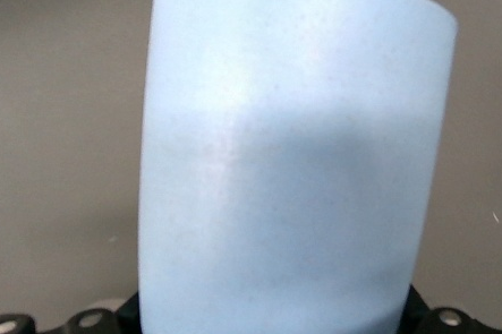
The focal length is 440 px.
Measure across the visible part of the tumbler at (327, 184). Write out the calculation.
Real size ≈ 6.6 cm
Endpoints: (140, 169), (429, 193)
Size in pixels = √((429 − 140)² + (193 − 169)²) = 290 px
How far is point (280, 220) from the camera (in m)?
0.083
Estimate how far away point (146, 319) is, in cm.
10.0
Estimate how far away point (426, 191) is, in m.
0.102
